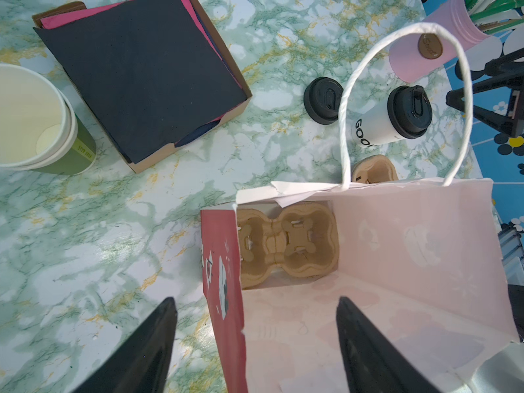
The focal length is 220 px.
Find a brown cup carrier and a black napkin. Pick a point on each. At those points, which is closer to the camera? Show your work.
Brown cup carrier: pixel (288, 241), depth ≈ 35.6 cm
Black napkin: pixel (137, 81), depth ≈ 30.8 cm
Compare the depths: 30.8 < 35.6
Closer to the camera: black napkin
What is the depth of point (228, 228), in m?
0.143
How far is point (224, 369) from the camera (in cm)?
16.0
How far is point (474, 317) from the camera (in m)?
0.190
